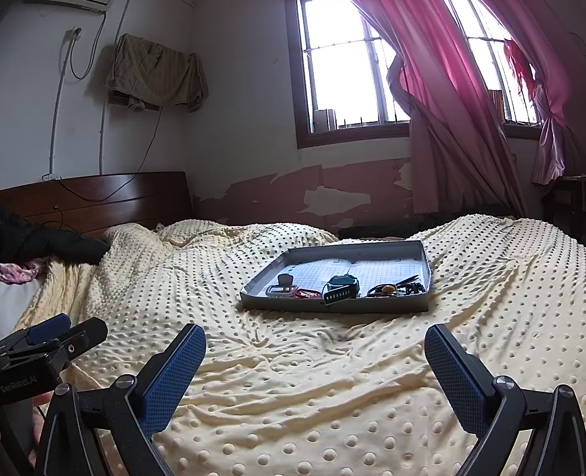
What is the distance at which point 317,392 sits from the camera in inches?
8.47

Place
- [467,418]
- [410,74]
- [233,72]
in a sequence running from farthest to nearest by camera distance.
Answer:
[233,72] > [410,74] > [467,418]

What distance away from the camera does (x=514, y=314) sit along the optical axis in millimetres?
246

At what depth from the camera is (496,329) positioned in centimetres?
24.1

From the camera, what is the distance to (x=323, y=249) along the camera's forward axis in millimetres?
654

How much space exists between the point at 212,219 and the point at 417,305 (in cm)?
164.0

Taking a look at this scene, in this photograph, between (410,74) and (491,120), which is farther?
(410,74)

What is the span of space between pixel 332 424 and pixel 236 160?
65.10 inches

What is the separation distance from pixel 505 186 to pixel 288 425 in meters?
1.326

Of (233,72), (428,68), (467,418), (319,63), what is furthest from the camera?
(233,72)

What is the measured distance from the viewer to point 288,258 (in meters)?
0.683

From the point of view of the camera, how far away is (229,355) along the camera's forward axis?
0.306 meters

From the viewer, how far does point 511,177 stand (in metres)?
0.890

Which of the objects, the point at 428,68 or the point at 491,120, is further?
the point at 428,68

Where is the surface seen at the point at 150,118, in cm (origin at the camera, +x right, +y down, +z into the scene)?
(-97.5, -81.3, 143.6)

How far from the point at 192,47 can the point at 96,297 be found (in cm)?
209.4

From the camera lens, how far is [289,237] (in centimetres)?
79.9

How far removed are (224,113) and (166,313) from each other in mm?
1583

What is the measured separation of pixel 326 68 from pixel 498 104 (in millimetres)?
1063

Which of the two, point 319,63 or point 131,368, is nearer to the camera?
point 131,368

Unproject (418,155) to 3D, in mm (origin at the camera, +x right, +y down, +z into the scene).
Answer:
(628, -429, 1164)

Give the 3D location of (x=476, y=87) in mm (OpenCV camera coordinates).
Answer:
(866, -758, 870)

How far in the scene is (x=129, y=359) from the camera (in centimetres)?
28.6
